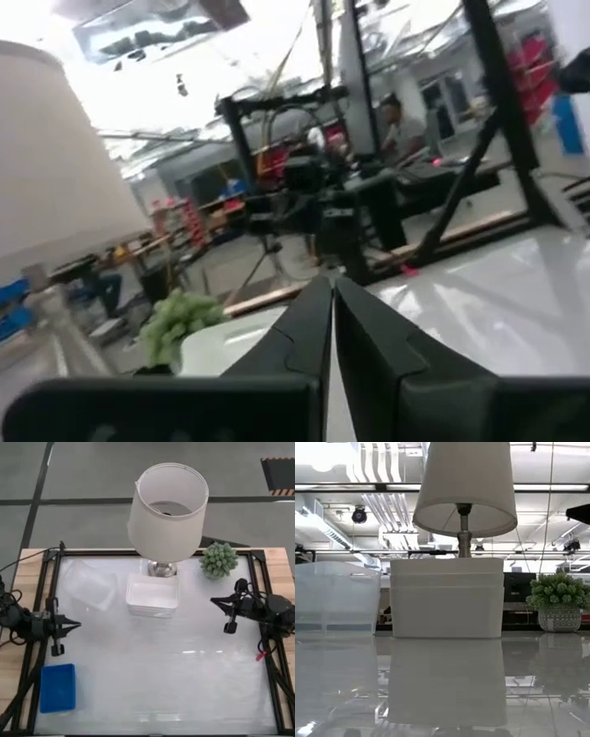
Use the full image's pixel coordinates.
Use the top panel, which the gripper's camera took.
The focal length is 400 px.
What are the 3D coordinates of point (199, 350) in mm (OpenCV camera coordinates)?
(-111, 151, 462)

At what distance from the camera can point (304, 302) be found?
0.086m

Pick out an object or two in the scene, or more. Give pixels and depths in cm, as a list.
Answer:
- plant [180,327]: 61.1 cm

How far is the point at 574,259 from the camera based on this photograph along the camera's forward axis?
46.8cm

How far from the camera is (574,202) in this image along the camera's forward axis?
67.3 centimetres

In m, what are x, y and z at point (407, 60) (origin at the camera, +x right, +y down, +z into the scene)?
(1.133, -1.615, 4.013)

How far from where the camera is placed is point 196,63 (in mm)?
4192

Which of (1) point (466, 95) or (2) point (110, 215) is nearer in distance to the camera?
(2) point (110, 215)

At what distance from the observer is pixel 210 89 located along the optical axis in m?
4.248

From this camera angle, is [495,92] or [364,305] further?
[495,92]

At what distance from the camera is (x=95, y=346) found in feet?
1.438

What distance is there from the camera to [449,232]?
719 mm

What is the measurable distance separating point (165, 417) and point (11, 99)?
0.402m

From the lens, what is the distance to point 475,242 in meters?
0.646

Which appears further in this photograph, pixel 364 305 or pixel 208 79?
pixel 208 79

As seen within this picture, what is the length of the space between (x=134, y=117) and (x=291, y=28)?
1896mm

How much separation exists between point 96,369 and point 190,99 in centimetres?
417.7

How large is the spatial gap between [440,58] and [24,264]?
4400 mm
